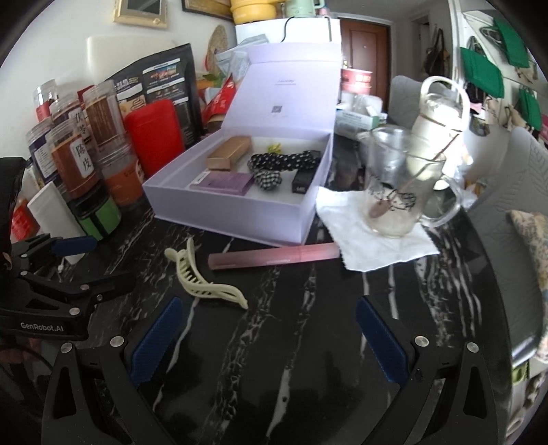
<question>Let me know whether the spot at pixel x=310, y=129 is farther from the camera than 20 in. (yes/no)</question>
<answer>No</answer>
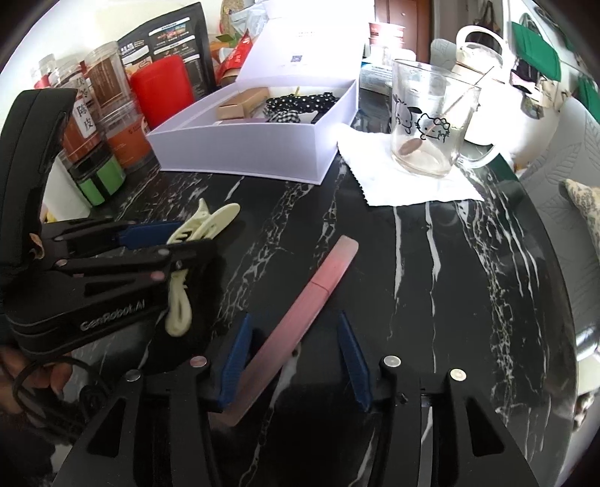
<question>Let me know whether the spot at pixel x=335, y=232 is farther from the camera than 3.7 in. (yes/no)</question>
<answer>Yes</answer>
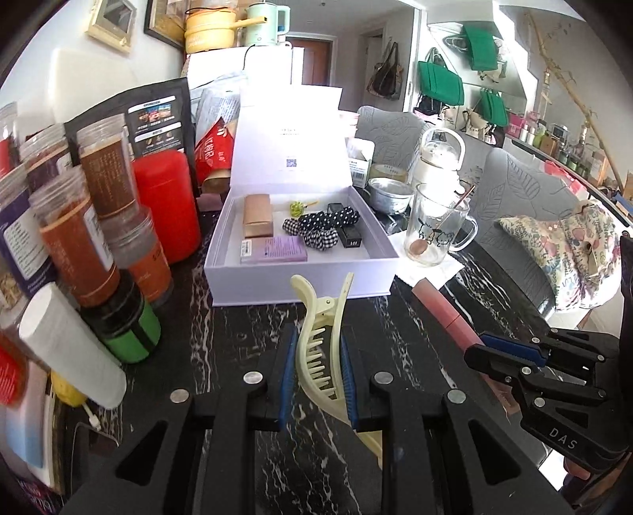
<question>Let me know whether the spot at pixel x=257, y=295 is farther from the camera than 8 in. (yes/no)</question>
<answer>Yes</answer>
